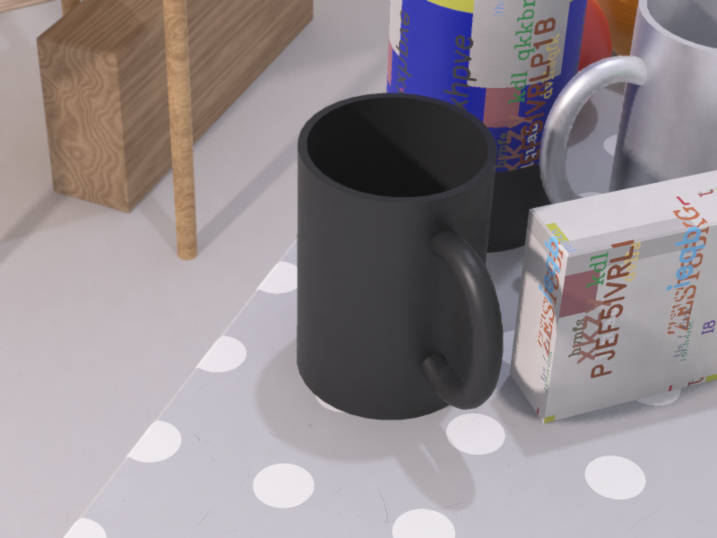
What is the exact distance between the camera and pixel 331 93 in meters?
2.42

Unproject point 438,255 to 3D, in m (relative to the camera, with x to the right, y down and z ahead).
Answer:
(0.026, -0.004, 0.491)

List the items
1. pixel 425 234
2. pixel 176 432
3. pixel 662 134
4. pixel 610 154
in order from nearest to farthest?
pixel 425 234 < pixel 176 432 < pixel 662 134 < pixel 610 154

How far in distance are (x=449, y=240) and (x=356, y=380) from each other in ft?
0.24

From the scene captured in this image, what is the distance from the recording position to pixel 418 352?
52.3cm

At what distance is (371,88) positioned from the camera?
243.4 cm

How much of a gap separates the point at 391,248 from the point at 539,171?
131mm

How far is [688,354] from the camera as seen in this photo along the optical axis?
0.55m

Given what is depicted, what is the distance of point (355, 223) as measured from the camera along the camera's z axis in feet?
1.61

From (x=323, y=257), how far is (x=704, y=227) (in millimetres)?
128

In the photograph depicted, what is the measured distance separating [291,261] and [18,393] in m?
1.30

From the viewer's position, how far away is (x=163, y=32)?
6.866 feet

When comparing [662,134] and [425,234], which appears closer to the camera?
[425,234]

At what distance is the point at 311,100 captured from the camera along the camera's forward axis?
2398mm

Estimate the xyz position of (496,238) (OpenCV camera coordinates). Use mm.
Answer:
(56, -12, 616)

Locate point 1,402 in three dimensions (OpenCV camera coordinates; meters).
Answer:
(-0.432, 0.161, 1.834)

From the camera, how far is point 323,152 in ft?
1.74

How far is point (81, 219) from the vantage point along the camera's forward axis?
2.13m

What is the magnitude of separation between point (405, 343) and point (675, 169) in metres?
0.13

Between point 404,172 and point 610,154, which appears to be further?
point 610,154

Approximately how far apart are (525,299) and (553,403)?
0.126 ft

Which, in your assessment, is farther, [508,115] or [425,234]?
[508,115]

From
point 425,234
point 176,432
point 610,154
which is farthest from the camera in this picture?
point 610,154
